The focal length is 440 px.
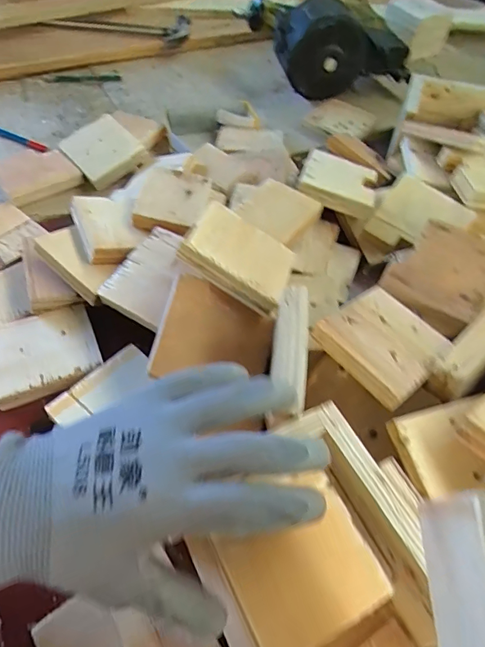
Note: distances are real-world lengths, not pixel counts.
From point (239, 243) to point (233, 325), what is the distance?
0.071m

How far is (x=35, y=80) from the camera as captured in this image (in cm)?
67.2

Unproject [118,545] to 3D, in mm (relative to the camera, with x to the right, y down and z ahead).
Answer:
(-64, 113, 228)

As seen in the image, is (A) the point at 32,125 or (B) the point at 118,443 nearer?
(B) the point at 118,443

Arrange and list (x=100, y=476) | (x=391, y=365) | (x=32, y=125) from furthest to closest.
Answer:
(x=32, y=125) > (x=391, y=365) > (x=100, y=476)

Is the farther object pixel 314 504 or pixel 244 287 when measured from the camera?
pixel 244 287

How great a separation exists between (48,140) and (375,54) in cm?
51.8

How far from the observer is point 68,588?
22.9 cm

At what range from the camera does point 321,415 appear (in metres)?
0.297

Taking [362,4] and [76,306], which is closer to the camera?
[76,306]

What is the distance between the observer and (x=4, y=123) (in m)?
0.599

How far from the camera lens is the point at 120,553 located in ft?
0.753

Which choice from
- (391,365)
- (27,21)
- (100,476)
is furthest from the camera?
(27,21)

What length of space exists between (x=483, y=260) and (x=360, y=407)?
0.183m

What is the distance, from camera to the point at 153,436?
24.1 centimetres

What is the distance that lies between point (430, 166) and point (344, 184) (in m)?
0.125

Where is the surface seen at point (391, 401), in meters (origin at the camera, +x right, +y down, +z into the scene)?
(0.108, 0.056, 0.326)

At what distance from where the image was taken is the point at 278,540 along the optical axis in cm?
25.9

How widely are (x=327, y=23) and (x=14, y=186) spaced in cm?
50.4

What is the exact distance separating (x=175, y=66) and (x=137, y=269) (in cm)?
53.4

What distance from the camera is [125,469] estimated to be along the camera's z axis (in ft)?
0.742

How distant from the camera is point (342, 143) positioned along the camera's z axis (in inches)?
22.00

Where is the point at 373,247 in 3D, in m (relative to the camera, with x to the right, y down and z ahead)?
(0.146, -0.085, 0.496)
